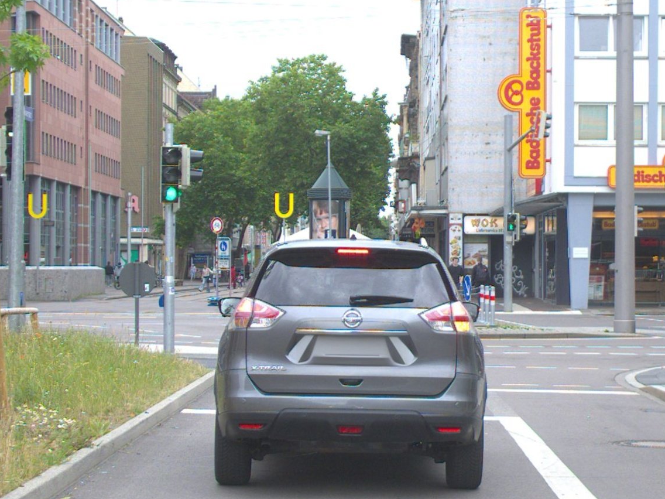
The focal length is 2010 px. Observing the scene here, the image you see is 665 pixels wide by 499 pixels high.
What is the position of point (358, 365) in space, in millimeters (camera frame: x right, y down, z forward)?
(163, 724, 12552)

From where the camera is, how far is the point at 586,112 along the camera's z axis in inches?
2544

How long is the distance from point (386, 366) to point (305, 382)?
0.52 meters

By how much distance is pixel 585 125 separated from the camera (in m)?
64.6

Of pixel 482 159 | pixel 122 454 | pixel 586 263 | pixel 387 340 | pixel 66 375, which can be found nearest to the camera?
pixel 387 340

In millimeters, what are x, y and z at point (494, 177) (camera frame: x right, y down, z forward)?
(6382, -2816, 79027)

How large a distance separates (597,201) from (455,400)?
53010mm

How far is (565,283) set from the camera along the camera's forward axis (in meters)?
75.7

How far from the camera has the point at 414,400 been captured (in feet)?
40.9

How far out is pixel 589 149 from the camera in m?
64.6

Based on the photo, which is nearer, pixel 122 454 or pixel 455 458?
pixel 455 458

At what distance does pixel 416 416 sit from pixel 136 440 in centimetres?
436

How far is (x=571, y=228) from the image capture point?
71.7 meters

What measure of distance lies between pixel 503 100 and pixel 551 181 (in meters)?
9.58

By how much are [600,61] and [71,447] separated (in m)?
51.3

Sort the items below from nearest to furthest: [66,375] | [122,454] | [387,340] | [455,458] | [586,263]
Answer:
[387,340], [455,458], [122,454], [66,375], [586,263]

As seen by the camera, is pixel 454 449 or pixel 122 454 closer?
pixel 454 449

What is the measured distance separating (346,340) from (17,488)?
7.20ft

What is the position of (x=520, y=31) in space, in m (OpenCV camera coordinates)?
(7.41, -8.51, 79.05)

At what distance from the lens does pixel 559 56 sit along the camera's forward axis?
66.9 meters

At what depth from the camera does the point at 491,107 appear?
7906 centimetres

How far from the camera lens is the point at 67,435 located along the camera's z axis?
52.8ft

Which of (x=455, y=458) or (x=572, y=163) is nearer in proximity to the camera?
(x=455, y=458)
